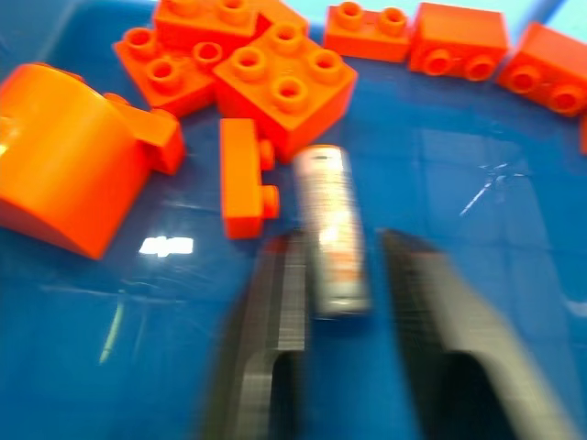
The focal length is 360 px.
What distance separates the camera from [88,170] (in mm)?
89

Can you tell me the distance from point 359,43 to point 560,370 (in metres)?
0.128

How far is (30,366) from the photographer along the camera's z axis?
0.092 metres

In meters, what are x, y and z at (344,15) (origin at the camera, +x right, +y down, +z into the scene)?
(0.021, -0.077, 0.134)

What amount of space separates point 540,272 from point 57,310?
145 mm

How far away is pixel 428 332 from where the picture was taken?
0.209 ft

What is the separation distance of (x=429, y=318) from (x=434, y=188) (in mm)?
72

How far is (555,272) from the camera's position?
11.4 centimetres

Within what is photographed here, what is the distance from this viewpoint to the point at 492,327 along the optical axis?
62 mm

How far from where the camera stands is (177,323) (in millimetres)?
98

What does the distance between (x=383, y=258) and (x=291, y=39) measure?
0.076m

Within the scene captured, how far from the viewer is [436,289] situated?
0.068 metres

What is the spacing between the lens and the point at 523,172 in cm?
13.0

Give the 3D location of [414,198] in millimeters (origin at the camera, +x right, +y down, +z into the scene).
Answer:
(43, -7, 122)

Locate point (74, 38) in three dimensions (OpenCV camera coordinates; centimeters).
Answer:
(-8.2, -6.9, 13.6)

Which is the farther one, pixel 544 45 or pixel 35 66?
pixel 544 45

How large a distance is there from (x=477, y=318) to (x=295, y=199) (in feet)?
0.223

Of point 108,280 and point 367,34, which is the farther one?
point 367,34

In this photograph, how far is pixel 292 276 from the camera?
0.083 meters

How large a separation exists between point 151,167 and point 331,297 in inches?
2.76

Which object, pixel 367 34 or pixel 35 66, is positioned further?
pixel 367 34
